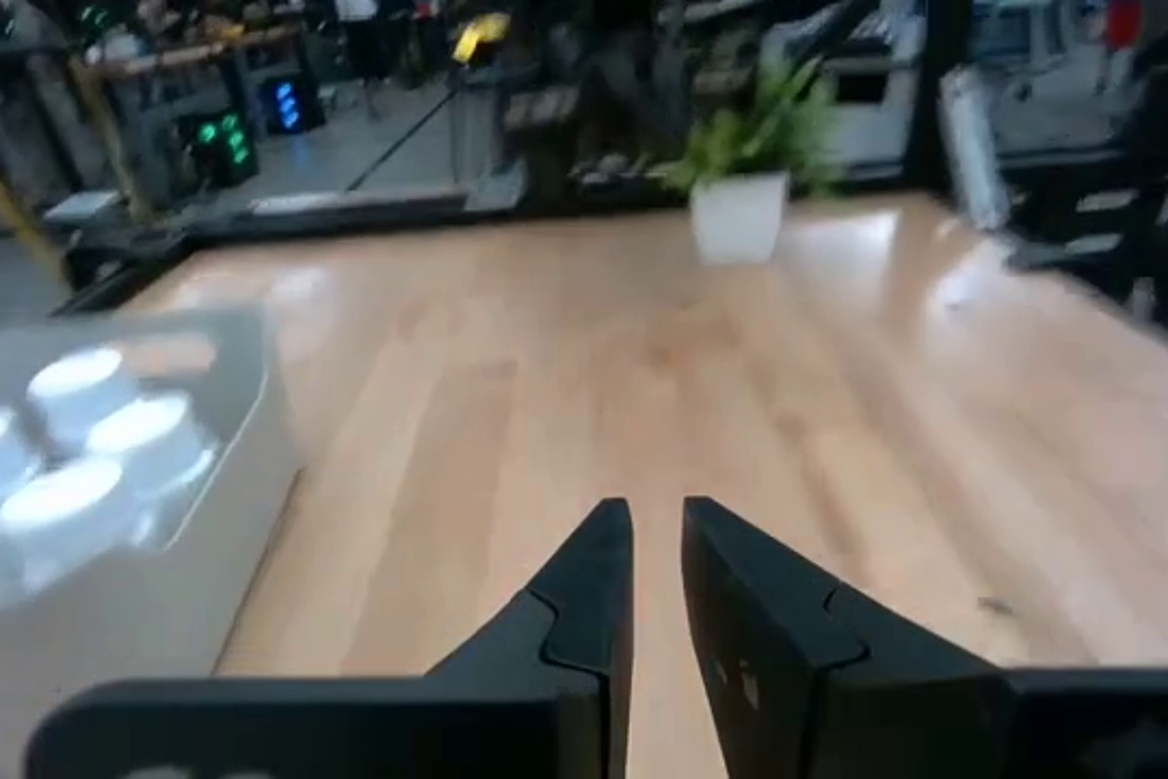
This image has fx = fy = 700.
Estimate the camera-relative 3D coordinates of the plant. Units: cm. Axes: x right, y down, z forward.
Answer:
(12.4, -17.8, 48.2)
